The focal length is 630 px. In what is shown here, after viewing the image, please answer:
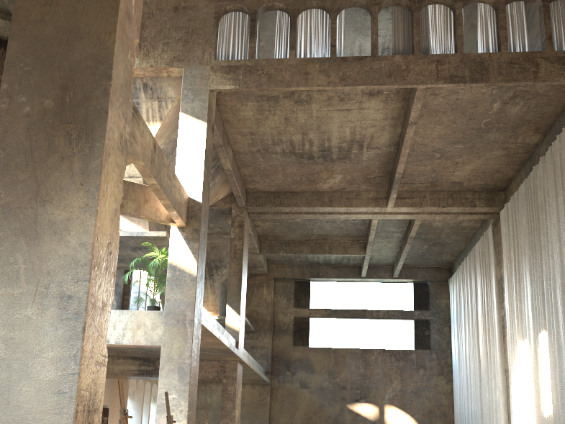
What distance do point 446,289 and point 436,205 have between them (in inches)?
381

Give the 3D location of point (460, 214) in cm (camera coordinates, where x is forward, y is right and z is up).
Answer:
(2075, 574, -10)

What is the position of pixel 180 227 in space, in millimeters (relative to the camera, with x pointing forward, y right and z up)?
(12759, -2071, -323)

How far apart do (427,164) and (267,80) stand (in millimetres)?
6649

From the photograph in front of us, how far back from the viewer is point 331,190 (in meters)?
20.5

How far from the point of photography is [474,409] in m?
22.4

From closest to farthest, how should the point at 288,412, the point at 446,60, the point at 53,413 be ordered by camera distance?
the point at 53,413 < the point at 446,60 < the point at 288,412

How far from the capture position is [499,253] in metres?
20.5

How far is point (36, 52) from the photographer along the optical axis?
6139 mm

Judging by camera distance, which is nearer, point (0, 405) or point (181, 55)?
point (0, 405)

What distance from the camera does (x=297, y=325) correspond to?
28.7m

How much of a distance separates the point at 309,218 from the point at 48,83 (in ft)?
52.0

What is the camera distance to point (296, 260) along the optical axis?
93.5 ft

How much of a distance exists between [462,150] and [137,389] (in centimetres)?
1417

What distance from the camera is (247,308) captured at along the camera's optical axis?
28.8m

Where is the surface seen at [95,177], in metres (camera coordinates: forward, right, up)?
(5.65, -1.67, 0.31)

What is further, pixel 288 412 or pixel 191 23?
pixel 288 412

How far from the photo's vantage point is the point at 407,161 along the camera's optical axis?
18.3 metres

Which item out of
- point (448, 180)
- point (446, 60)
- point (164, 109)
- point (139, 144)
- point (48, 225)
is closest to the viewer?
point (48, 225)

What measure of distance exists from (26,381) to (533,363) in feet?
46.7

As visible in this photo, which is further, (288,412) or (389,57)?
(288,412)

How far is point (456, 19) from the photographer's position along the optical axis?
13.9 metres

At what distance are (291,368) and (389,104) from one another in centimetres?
1602
